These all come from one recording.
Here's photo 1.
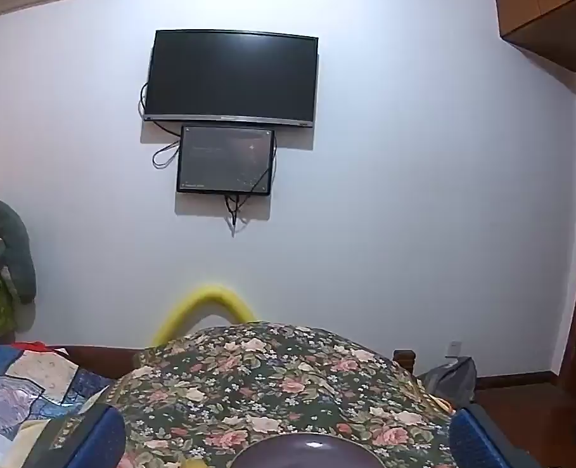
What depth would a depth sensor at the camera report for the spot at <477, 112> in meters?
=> About 1.81 m.
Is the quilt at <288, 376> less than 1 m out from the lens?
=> Yes.
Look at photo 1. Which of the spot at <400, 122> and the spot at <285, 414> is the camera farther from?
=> The spot at <400, 122>.
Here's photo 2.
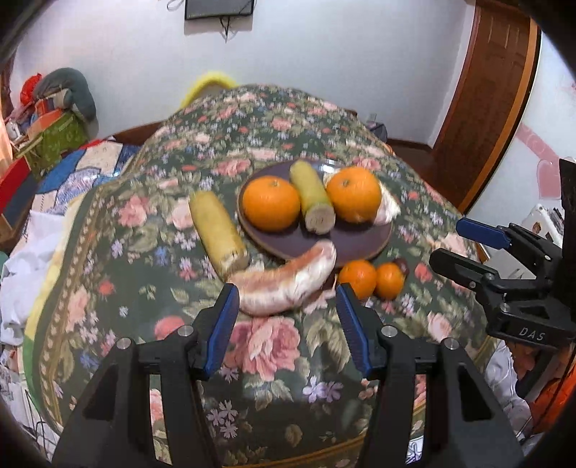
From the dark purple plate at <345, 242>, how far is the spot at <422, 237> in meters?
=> About 0.13 m.
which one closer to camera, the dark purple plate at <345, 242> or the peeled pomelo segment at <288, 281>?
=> The peeled pomelo segment.
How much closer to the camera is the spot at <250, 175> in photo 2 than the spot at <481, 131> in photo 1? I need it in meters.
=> 1.50 m.
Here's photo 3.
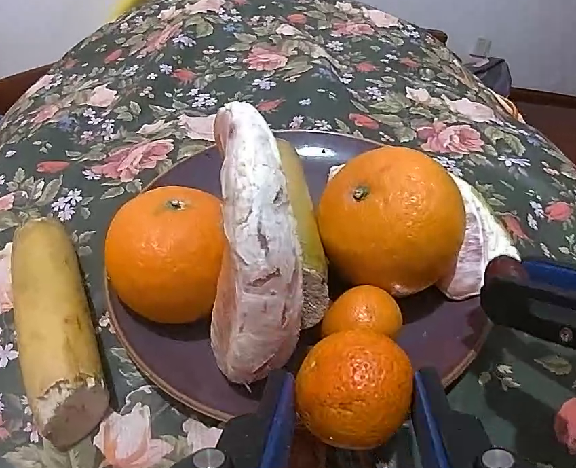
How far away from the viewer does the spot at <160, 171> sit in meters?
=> About 0.26 m.
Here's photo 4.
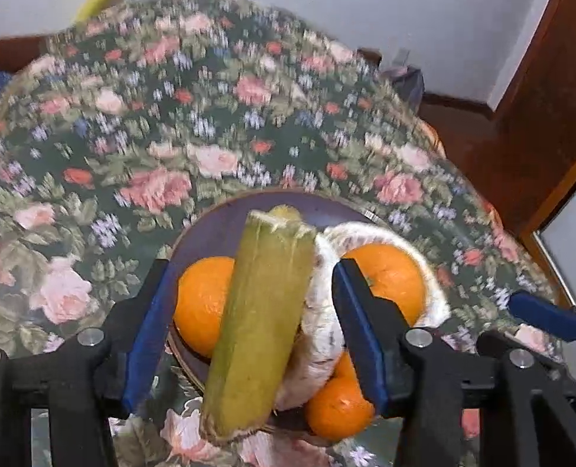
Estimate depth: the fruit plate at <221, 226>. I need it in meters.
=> About 0.27 m.
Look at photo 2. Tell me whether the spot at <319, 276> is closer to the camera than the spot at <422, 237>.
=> Yes.
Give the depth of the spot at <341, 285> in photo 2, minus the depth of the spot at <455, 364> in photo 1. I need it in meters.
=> -1.53 m.
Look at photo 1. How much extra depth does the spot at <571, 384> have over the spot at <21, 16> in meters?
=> About 0.30 m.
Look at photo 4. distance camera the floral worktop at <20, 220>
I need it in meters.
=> About 0.21 m.
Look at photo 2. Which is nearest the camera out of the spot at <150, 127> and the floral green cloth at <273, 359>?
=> The floral green cloth at <273, 359>.
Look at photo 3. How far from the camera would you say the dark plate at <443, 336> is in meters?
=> About 0.17 m.
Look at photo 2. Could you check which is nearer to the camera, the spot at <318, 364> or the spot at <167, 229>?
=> The spot at <318, 364>.
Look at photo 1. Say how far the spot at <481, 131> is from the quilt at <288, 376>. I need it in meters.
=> About 1.70 m.
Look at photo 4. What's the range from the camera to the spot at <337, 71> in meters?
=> About 0.55 m.
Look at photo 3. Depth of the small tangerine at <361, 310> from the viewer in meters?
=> About 0.15 m.
